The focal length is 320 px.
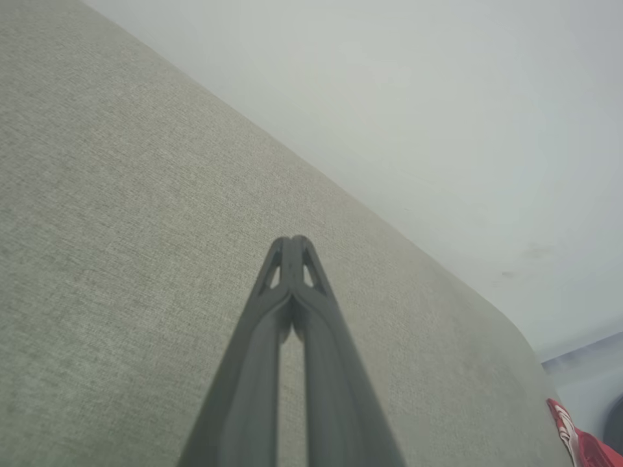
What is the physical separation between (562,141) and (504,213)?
0.603 ft

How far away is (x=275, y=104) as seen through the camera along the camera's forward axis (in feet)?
1.953

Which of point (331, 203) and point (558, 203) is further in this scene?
point (558, 203)

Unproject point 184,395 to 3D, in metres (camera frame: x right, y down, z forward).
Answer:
(-0.065, 0.083, 0.162)

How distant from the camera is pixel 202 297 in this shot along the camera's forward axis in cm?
19.8

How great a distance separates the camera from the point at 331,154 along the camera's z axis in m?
0.656

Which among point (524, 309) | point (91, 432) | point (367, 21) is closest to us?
point (91, 432)

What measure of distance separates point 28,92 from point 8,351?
18.1cm

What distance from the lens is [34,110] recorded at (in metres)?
0.197

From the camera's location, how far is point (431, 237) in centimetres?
78.5

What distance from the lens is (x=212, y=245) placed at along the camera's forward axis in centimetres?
22.7

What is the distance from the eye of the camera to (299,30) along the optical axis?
51.6 cm

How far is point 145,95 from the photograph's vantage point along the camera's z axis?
11.32 inches

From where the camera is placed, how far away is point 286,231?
288mm

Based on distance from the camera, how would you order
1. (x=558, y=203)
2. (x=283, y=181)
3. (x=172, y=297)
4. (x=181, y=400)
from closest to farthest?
(x=181, y=400)
(x=172, y=297)
(x=283, y=181)
(x=558, y=203)

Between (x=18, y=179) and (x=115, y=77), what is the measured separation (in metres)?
0.159

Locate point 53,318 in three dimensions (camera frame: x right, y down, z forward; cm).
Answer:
(-11.9, 4.0, 14.2)

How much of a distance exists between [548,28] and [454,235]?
1.443ft

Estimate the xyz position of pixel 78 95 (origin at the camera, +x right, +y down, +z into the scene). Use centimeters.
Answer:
(-18.0, -10.7, 23.2)

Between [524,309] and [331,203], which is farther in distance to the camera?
[524,309]

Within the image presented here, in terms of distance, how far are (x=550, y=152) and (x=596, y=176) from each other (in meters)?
0.130

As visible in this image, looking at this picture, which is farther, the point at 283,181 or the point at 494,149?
the point at 494,149

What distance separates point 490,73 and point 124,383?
0.665m
